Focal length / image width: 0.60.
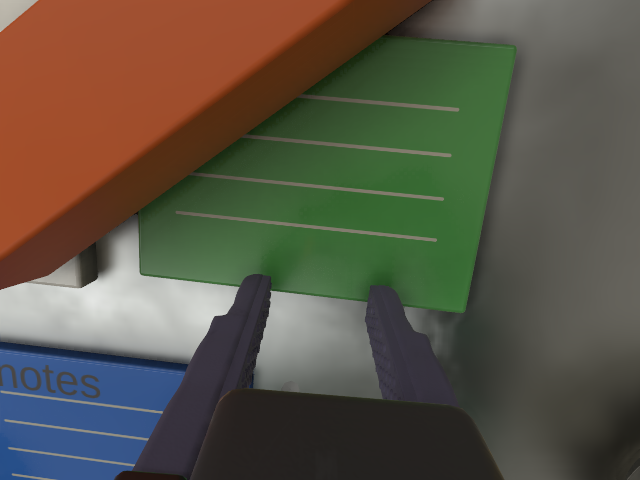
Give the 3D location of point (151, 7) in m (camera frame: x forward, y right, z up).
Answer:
(0.105, -0.045, 0.062)

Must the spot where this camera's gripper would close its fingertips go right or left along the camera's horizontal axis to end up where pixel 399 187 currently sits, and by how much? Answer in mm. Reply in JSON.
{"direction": "right", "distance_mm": 33}

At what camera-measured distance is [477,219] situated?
0.163 metres

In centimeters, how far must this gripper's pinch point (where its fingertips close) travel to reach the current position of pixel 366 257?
2.7

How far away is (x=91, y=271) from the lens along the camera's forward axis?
0.186 meters

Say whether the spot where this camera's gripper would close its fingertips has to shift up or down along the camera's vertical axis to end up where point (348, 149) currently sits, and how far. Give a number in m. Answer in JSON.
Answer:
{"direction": "up", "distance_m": 0.062}

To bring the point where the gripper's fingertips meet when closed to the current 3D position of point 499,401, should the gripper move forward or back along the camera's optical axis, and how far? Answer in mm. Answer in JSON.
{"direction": "forward", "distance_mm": 24}

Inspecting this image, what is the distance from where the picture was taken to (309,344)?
19.2 centimetres

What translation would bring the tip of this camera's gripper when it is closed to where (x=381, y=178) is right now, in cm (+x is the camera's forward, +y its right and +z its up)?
(-0.4, 2.6, 5.0)

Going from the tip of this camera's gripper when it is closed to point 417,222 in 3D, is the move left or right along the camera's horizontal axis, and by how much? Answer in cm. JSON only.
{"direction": "right", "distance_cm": 4.1}

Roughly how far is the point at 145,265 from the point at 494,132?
0.160 metres

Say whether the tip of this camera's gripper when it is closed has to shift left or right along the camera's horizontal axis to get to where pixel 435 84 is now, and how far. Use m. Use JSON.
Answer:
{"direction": "right", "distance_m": 0.045}

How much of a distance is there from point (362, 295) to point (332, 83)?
0.090 meters

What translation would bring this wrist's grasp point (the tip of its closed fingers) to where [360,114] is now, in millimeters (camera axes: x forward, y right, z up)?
(-10, 17, 75)

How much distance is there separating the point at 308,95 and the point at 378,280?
83 millimetres

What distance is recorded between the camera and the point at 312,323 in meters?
0.190

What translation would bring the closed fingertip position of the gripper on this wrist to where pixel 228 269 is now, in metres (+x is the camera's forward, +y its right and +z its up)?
(0.011, -0.041, 0.011)

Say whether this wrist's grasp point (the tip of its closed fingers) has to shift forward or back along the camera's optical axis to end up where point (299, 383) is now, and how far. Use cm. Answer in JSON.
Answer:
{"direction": "forward", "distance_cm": 3.1}

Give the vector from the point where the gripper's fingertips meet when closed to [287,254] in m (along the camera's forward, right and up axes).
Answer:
(0.007, -0.014, 0.018)

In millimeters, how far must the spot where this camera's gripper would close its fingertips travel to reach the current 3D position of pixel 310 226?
31
